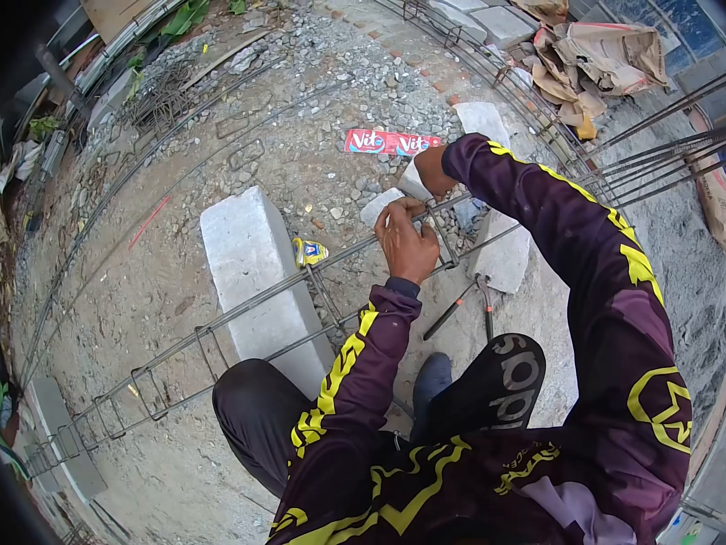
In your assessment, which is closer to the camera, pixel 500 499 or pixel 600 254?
pixel 500 499

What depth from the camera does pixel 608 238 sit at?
0.197 metres

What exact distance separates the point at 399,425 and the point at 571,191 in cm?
65.7

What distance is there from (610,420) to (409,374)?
55.6 cm

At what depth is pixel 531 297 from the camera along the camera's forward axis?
666mm

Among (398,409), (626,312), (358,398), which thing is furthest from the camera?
(398,409)

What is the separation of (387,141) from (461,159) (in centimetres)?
47.9

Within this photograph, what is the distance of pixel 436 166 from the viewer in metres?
0.372

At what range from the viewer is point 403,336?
382 mm

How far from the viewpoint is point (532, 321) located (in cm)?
67.3

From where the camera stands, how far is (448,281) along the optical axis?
0.690 m

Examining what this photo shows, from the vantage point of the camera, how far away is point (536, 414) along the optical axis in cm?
67.9

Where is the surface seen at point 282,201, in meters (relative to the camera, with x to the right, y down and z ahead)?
(-0.219, -0.191, 0.718)

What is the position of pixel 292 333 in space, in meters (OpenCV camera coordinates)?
(-0.128, 0.108, 0.484)

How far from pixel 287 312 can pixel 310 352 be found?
0.270 feet

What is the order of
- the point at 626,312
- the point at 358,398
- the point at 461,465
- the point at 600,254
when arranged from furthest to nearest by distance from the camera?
the point at 358,398 → the point at 461,465 → the point at 600,254 → the point at 626,312

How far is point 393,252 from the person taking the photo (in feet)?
1.341

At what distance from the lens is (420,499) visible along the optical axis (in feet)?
0.643

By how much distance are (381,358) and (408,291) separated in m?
0.102

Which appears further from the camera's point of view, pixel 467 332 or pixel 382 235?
pixel 467 332

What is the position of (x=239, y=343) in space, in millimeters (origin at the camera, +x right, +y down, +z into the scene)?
(-235, 131, 478)

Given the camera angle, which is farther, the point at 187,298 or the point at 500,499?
the point at 187,298

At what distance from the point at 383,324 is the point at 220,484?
0.817 metres
